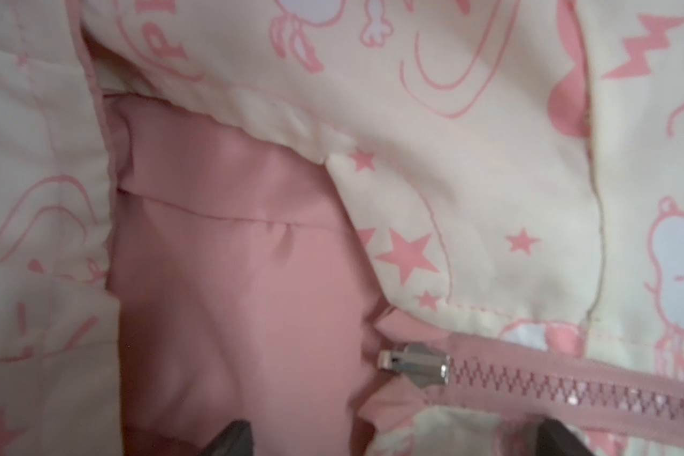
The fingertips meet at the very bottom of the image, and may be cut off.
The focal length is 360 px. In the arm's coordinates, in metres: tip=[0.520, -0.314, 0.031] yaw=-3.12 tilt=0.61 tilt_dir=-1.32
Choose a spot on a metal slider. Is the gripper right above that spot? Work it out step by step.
Metal slider: pixel (419, 366)
Spot straight below the gripper: (393, 435)
Gap right in the picture ≈ 0.007 m
Gap up in the picture ≈ 0.018 m
Picture right, in the arm's axes = (cos(yaw), sin(yaw)) = (cos(-3.12), sin(-3.12)) = (-1.000, -0.022)
Picture up, in the arm's axes = (-sin(yaw), cos(yaw)) = (0.022, -1.000)
Move = gap right × picture right + gap up × picture up = 0.007 × (-1.000, -0.022) + 0.018 × (0.022, -1.000) = (-0.007, -0.018) m
Goal = tip + move = (0.520, -0.314) + (-0.007, -0.018) = (0.513, -0.332) m
Length of the move = √((-0.007)² + (-0.018)²) = 0.019 m
Lined up (within 0.02 m)? 0.019 < 0.02, so yes
